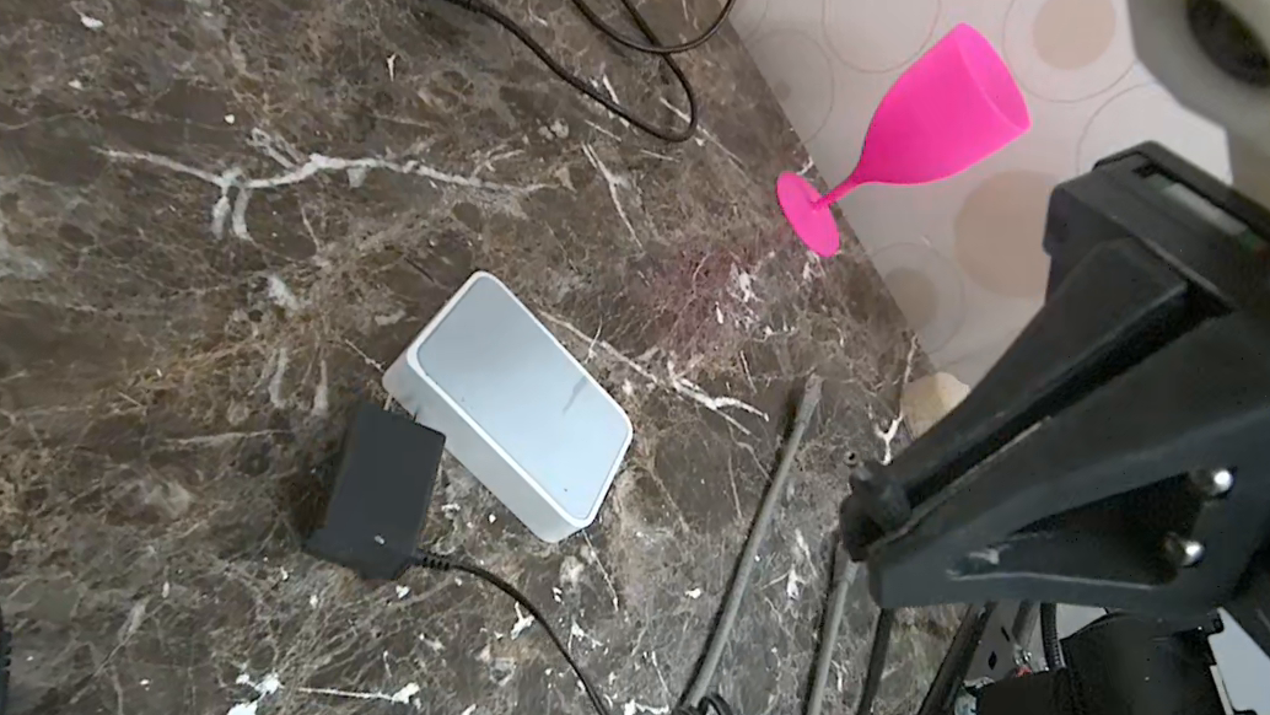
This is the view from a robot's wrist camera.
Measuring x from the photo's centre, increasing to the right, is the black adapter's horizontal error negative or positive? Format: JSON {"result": "negative"}
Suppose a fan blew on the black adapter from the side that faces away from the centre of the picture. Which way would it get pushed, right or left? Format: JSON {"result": "right"}
